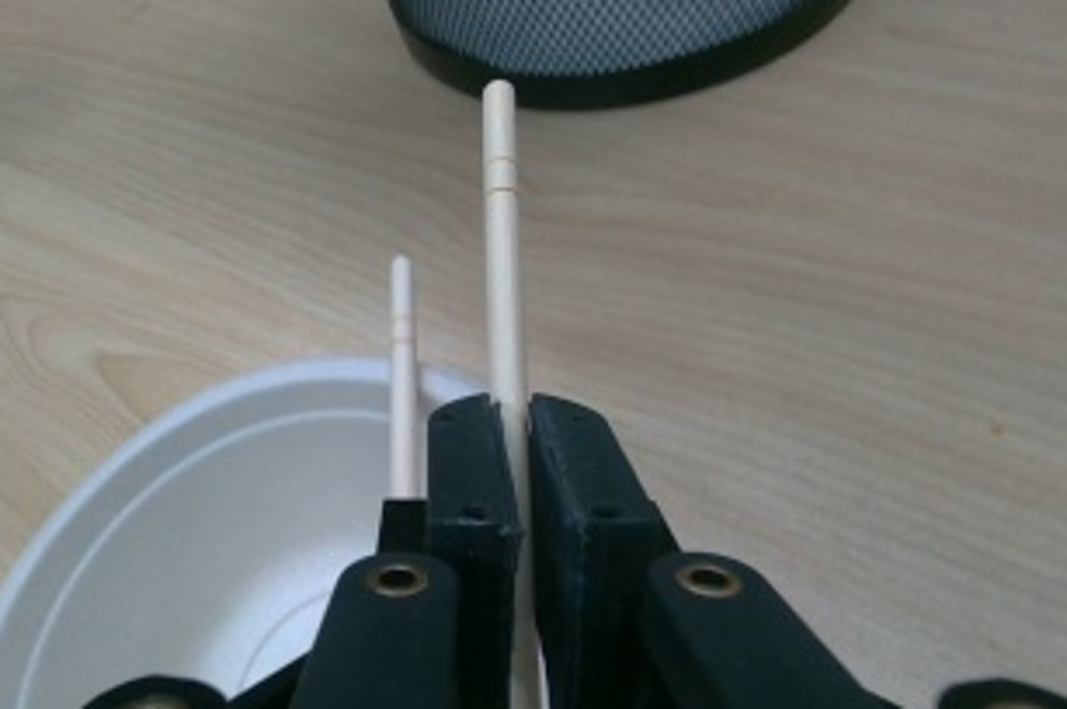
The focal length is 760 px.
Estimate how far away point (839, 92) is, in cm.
23.7
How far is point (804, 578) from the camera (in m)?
0.16
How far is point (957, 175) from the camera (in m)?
0.21
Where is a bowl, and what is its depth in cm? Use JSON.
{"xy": [165, 568], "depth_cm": 17.0}
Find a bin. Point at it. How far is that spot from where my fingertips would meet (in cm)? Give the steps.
Where the fingertips would meet: pixel (505, 467), depth: about 11.2 cm
Bin: pixel (616, 36), depth: about 23.8 cm
Ahead = object depth - fingertip depth = 23.8 - 11.2 = 12.6 cm
Right of the fingertips: about 4.6 cm
Down from the fingertips: about -12.8 cm
Straight-line distance = sqrt(ahead^2 + right^2 + down^2) = sqrt(12.6^2 + 4.6^2 + (-12.8)^2) = 18.5 cm
